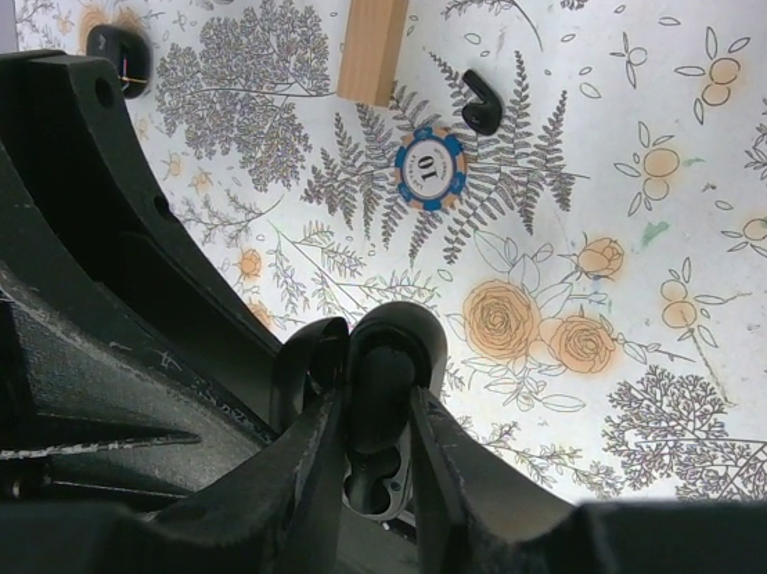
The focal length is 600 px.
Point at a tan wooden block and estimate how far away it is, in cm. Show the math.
Pixel: (371, 42)
Opposite edges: (343, 41), (399, 51)
Apparent span = √((399 − 343)² + (51 − 41)²) = 57 px
Physical span ≈ 2.8 cm
Depth = focal length × physical span / apparent span = 600 × 2.8 / 57 = 29.5 cm
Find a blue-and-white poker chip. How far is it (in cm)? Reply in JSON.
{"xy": [431, 166], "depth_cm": 29.0}
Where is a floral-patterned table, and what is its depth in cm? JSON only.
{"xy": [756, 198], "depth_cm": 21.7}
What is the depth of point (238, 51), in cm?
35.1
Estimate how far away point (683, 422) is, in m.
0.250
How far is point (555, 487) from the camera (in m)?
0.292
